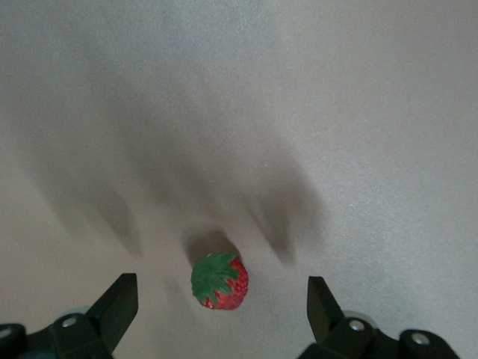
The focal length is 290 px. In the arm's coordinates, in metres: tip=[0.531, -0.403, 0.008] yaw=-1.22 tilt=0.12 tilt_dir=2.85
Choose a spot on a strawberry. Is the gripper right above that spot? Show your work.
Strawberry: at (219, 278)
Where the gripper would land: (223, 292)
Offset right in the picture ≈ 0.001 m
Offset up in the picture ≈ 0.015 m
Picture right, in the arm's axes = (cos(yaw), sin(yaw)) = (cos(-1.22), sin(-1.22)) = (0.344, -0.939)
Picture up, in the arm's axes = (-sin(yaw), cos(yaw)) = (0.939, 0.344)
Move = offset right × picture right + offset up × picture up = 0.001 × (0.344, -0.939) + 0.015 × (0.939, 0.344) = (0.014, 0.004) m
Goal = tip + move = (0.531, -0.403) + (0.014, 0.004) = (0.545, -0.399) m
Distance to move = √(0.014² + 0.004²) = 0.015 m
Lined up (within 0.02 m)? 0.015 < 0.02, so yes
